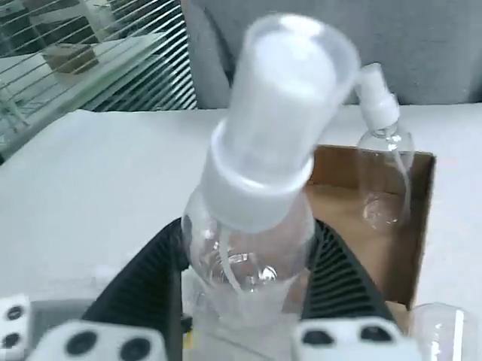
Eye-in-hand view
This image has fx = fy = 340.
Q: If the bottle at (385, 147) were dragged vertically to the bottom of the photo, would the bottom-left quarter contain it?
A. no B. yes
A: A.
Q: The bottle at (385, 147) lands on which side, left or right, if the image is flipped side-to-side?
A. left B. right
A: A.
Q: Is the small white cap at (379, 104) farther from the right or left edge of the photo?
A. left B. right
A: A.
